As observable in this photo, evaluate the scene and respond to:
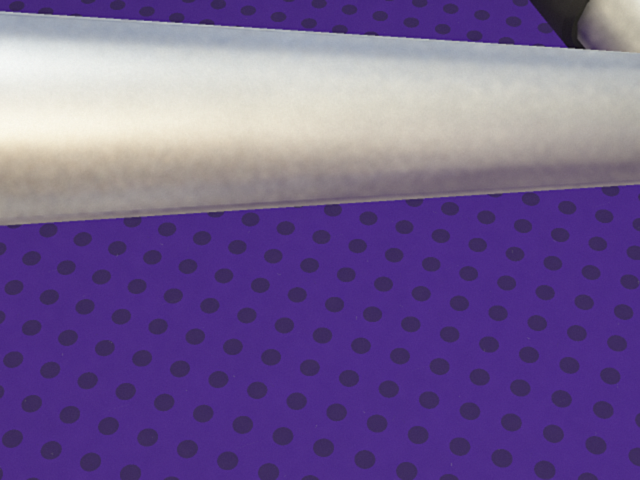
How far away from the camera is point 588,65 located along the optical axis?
401 millimetres

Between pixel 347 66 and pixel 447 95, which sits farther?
pixel 447 95

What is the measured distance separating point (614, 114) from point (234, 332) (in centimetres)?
120.4

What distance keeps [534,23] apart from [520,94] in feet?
5.370

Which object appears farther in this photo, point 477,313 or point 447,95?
point 477,313

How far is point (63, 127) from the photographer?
0.262 metres

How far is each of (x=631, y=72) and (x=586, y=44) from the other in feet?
0.372

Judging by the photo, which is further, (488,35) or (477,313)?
(488,35)

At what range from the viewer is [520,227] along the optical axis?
1.684 meters

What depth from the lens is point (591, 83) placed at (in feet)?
1.296

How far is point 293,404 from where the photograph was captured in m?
1.506

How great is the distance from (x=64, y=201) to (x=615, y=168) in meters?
0.212

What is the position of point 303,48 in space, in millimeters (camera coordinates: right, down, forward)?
(-4, -50, 317)

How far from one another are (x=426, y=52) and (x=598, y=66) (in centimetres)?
8.1

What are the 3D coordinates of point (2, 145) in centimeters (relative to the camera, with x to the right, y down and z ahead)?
(-6.6, -2.0, 25.3)

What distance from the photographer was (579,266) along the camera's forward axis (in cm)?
164.0

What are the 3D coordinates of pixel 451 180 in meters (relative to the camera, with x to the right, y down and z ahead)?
(0.039, -0.018, 0.361)

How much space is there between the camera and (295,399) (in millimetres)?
1511

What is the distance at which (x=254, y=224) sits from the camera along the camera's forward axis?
1690 millimetres

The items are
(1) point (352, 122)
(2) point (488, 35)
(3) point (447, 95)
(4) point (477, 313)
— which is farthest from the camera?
(2) point (488, 35)

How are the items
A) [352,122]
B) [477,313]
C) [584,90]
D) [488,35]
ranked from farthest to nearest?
[488,35], [477,313], [584,90], [352,122]

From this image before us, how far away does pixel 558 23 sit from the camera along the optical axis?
52.5cm
